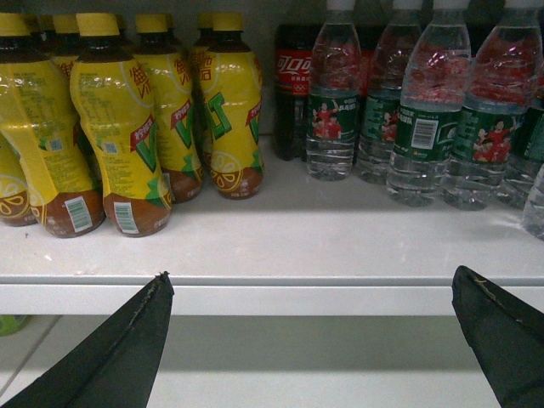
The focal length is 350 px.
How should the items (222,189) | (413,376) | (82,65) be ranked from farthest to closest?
(413,376)
(222,189)
(82,65)

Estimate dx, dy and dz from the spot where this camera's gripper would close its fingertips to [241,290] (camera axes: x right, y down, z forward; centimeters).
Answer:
(-4.2, 4.7, 20.5)

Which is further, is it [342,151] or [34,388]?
[342,151]

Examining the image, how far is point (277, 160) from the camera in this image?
1.784ft

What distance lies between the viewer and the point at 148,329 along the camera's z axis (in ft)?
0.27

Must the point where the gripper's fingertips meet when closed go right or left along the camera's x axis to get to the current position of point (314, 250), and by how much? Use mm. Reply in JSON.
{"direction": "right", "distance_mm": 27}

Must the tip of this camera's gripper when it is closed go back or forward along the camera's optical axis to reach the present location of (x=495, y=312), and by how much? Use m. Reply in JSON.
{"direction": "back", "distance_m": 0.018}

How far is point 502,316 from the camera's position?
0.265 ft

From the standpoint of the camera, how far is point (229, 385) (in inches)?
19.21

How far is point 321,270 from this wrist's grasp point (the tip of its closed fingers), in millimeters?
222

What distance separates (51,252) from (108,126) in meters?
0.15

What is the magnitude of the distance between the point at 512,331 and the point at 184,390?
49.9 cm

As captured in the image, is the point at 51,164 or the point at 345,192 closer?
the point at 51,164

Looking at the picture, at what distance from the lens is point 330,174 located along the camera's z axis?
0.47 m

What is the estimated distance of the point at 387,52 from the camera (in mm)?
396

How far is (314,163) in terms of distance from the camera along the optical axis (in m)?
0.47

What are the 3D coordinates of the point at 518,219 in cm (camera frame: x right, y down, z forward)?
(27.9, 0.8, 39.1)

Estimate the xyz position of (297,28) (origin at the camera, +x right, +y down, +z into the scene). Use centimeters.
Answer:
(2.4, -24.3, 44.6)

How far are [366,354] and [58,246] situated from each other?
44.9 cm

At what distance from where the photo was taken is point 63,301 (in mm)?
309

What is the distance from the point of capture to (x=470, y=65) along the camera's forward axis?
1.136ft

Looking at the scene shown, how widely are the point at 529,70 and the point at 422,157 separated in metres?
0.12

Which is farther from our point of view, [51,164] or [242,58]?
[242,58]

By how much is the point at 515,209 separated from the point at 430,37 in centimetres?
23.1

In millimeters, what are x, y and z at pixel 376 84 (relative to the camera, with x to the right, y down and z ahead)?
(120, -157, 416)

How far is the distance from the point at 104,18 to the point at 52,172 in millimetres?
149

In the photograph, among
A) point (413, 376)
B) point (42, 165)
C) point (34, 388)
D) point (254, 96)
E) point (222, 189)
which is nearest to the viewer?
point (34, 388)
